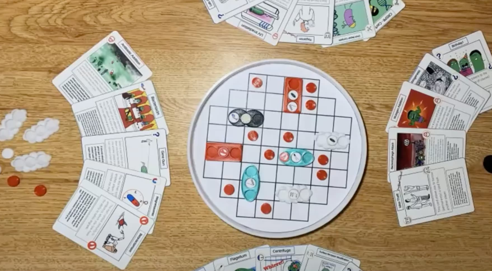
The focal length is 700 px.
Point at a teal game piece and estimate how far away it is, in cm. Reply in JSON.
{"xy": [250, 183], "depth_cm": 80.9}
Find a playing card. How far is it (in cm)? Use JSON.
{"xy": [102, 70], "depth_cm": 81.8}
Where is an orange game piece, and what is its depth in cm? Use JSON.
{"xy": [223, 151], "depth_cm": 80.9}
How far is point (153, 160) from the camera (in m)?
0.818
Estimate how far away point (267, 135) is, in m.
0.817
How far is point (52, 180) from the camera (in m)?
0.820
